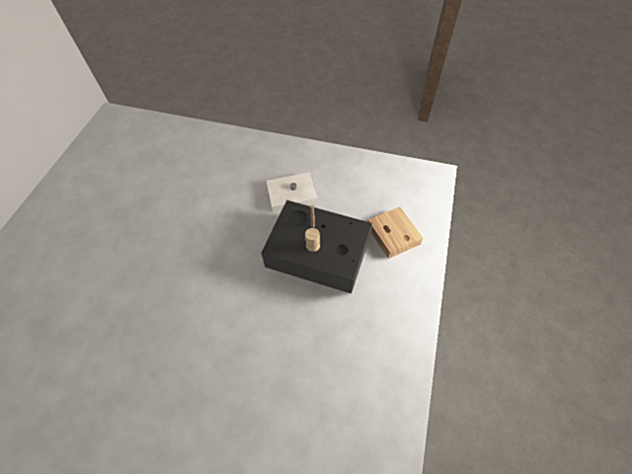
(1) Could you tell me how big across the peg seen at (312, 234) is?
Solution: 1.1 inches
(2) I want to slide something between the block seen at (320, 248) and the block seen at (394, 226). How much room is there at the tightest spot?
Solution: 0.4 inches
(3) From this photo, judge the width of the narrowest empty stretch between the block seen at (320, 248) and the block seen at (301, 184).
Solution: 0.8 inches
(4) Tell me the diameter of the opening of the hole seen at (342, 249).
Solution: 1.0 inches
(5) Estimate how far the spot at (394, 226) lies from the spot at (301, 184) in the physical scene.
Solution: 9.6 inches
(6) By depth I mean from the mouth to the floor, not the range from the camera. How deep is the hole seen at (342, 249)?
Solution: 0.3 inches
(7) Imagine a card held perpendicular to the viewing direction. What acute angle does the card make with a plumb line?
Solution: 58 degrees
